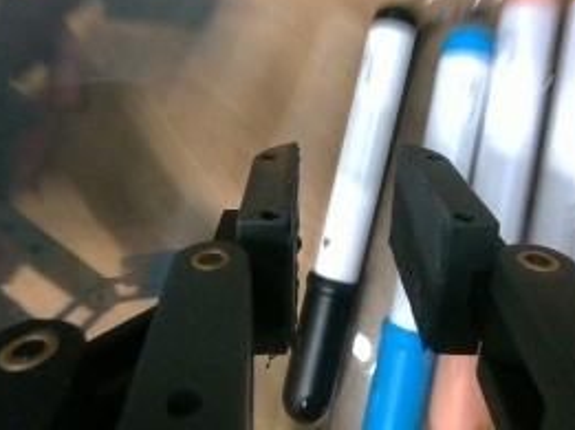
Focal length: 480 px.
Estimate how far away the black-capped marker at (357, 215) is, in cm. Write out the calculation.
Real size: about 1.5 cm
Opposite edges: (329, 209), (374, 219)
Size in the image = sqrt((374 - 329)^2 + (219 - 209)^2) = 46 px
Depth = focal length * real size / size in the image = 480 * 1.5 / 46 = 15.7 cm
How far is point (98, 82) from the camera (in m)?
0.217
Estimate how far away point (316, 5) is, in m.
0.181
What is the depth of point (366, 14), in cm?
17.3
